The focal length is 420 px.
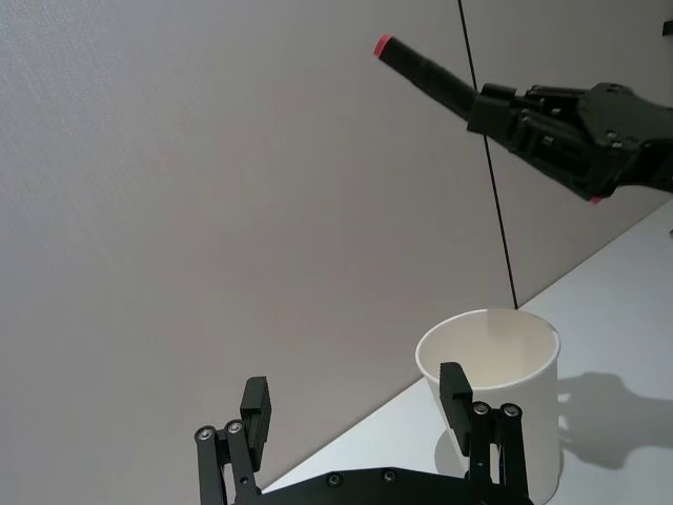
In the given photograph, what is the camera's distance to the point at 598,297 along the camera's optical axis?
0.487 metres

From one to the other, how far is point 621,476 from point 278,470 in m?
0.261

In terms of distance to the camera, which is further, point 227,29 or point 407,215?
point 407,215

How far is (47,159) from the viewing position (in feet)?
0.848

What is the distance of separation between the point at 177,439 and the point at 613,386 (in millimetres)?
363

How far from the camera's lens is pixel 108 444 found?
292 mm

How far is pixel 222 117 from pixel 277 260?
0.120 meters

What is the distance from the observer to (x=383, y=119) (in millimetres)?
384

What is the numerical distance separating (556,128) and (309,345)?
261mm

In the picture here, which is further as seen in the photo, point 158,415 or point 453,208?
point 453,208

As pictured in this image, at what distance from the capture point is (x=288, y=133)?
339 mm

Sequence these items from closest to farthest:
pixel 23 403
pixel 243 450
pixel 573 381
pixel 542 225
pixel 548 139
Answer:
pixel 243 450, pixel 548 139, pixel 23 403, pixel 573 381, pixel 542 225

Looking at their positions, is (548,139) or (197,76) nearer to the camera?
(548,139)

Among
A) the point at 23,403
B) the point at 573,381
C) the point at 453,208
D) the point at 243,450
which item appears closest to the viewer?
the point at 243,450

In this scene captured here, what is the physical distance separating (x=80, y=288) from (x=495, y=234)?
41.3 centimetres

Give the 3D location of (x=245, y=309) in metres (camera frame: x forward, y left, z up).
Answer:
(0.335, 0.075, -0.051)

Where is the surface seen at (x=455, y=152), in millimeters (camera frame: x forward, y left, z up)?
(435, -123, 99)

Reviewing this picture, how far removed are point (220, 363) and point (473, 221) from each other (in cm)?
30.2

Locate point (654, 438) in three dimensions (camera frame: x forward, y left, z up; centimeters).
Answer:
(29.5, -22.7, -13.8)

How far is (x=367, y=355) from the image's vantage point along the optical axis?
402mm

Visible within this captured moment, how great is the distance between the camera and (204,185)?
1.015 ft

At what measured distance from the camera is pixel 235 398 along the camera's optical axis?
33.7cm

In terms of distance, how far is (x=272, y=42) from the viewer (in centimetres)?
32.4
